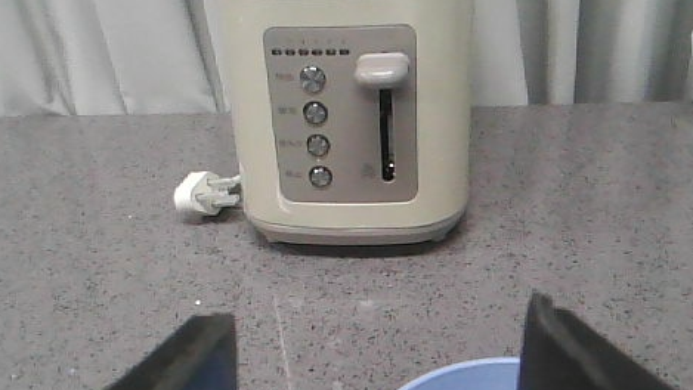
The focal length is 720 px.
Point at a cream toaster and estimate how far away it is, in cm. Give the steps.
Location: (347, 3)
Edge pixels: (222, 76), (469, 76)
Apparent size = 469 - 222 = 247 px
True size ~ 14.2 cm
Distance = focal length * true size / apparent size = 720 * 14.2 / 247 = 41.4 cm
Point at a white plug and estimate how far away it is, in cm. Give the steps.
Location: (203, 192)
Edge pixels: (206, 172), (206, 214)
Apparent size = 214 - 172 = 42 px
True size ~ 3.0 cm
Distance = focal length * true size / apparent size = 720 * 3.0 / 42 = 51.4 cm
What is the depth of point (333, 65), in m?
0.396
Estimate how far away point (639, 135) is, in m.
0.609
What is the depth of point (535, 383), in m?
0.108
